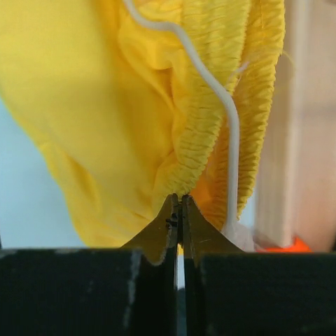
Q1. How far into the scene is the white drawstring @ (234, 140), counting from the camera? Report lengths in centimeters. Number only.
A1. 13.7

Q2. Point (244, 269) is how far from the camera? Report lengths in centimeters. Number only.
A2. 3.3

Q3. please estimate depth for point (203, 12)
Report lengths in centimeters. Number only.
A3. 14.1

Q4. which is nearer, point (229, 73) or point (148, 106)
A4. point (229, 73)

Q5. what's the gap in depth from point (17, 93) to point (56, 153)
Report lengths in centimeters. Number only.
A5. 4.5

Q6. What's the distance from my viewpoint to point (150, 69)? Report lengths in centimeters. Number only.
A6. 18.0

